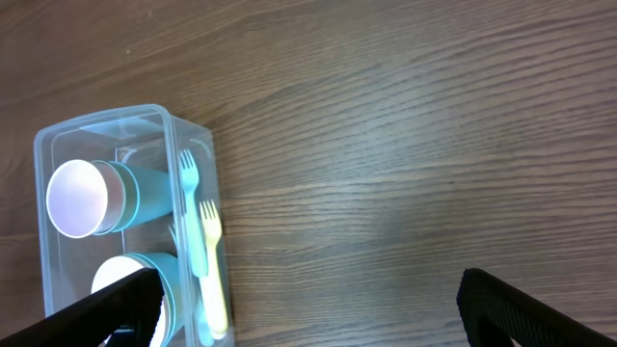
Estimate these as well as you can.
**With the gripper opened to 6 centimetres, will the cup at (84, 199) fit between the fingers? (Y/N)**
N

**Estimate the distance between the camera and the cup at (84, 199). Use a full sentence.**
The estimated depth of the cup at (84, 199) from the camera is 30 centimetres.

